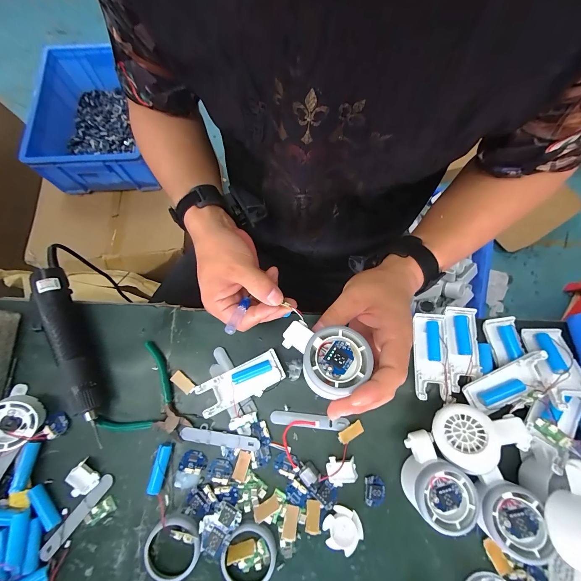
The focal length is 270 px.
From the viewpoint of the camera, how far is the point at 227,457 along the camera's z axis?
12.61 inches

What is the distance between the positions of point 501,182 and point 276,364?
330 mm

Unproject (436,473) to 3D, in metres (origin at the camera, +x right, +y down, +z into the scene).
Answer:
(0.147, 0.184, 0.270)

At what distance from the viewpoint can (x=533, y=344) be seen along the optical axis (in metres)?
0.330

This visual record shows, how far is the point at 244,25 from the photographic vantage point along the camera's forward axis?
0.186 meters

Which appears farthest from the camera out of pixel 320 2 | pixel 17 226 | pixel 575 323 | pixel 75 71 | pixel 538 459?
pixel 17 226

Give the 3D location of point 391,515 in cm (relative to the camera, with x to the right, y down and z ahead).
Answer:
(11.3, 25.3, 30.2)

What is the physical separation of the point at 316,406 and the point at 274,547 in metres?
0.150

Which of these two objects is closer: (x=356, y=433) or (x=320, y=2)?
(x=320, y=2)

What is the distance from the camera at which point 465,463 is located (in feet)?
0.873

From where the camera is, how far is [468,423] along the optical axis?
0.275 m

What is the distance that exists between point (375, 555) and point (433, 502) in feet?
0.316

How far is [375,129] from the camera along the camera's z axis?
228mm

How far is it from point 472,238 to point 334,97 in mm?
212

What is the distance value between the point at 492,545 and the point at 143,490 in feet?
1.270

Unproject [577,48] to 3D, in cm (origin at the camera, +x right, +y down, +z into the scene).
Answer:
(17.1, -14.4, 16.0)

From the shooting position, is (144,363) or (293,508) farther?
(144,363)

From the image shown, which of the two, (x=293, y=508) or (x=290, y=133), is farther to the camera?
(x=293, y=508)

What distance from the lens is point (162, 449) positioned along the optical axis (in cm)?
31.1

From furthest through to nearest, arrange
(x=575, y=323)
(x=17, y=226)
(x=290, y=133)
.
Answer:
(x=17, y=226), (x=575, y=323), (x=290, y=133)

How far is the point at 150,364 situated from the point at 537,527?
1.468 feet

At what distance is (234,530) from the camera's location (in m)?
0.291

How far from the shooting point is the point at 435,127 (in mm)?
214
